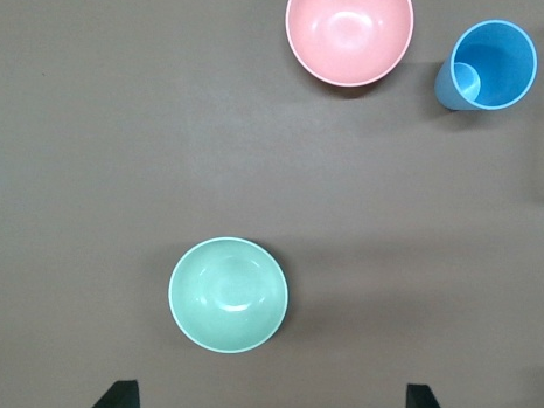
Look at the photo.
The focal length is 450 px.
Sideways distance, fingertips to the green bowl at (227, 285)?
8.3cm to the left.

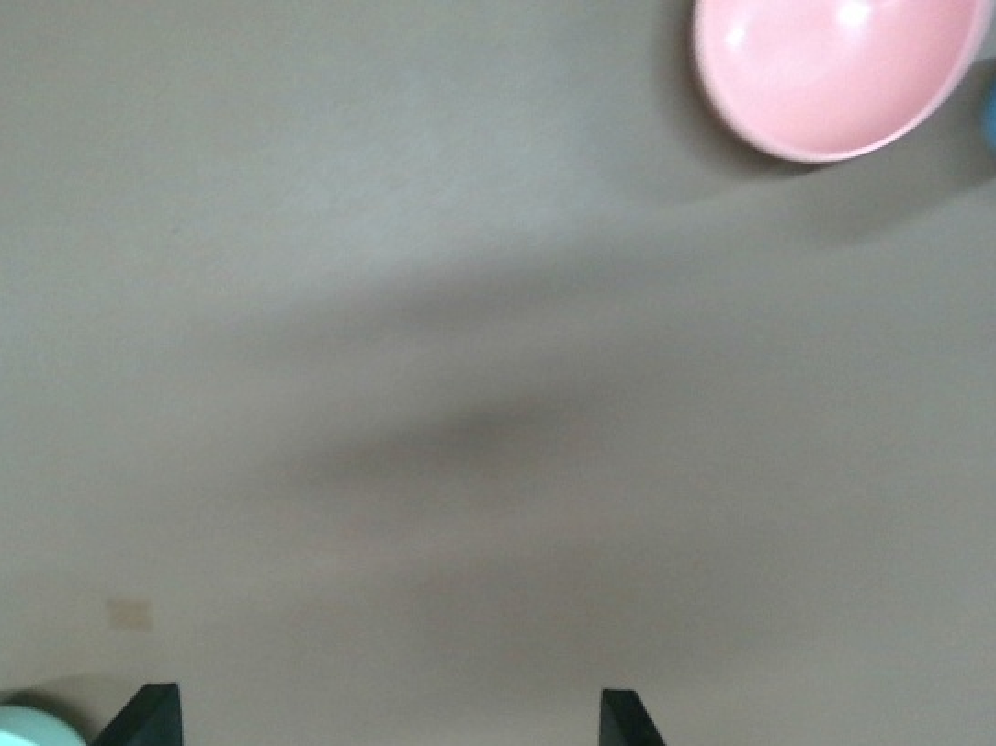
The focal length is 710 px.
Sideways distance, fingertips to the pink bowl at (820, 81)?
21.7cm to the right.

